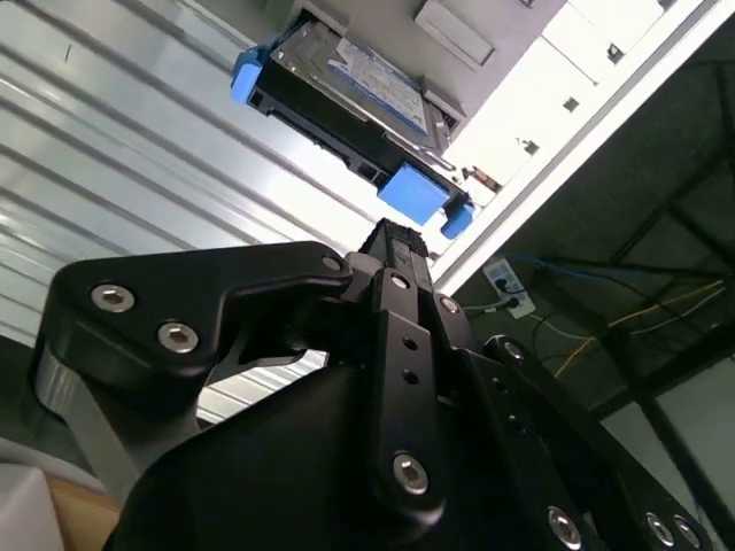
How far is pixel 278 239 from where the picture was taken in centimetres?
39.9

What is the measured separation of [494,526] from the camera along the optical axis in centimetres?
7.1

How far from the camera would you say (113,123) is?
1.128 feet

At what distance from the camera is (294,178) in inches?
14.40

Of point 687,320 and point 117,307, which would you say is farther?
point 687,320

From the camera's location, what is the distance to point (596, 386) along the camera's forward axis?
1.628 m

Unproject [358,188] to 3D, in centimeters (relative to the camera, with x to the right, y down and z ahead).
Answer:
(-0.6, -6.8, 37.0)

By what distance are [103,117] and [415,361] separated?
0.352 meters

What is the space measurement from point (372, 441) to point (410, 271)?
0.079m

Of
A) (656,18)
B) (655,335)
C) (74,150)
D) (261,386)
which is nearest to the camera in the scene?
(656,18)

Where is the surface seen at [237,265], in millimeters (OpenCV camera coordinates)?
(-27, -1, 96)

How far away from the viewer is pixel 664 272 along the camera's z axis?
110.3 centimetres

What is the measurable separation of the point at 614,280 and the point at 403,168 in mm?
1342

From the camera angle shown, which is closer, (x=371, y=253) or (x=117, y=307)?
(x=117, y=307)

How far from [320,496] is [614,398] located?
1873 mm

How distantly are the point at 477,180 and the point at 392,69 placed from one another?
118 millimetres

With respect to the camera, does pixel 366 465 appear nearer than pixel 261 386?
Yes

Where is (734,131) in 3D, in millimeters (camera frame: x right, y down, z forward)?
(911, -348, 1111)

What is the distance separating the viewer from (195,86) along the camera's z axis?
1.073 ft

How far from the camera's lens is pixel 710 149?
3.742 feet

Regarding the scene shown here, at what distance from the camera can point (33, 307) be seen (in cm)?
44.7

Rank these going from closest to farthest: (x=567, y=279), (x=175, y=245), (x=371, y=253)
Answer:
(x=371, y=253) < (x=175, y=245) < (x=567, y=279)

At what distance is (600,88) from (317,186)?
0.220 metres
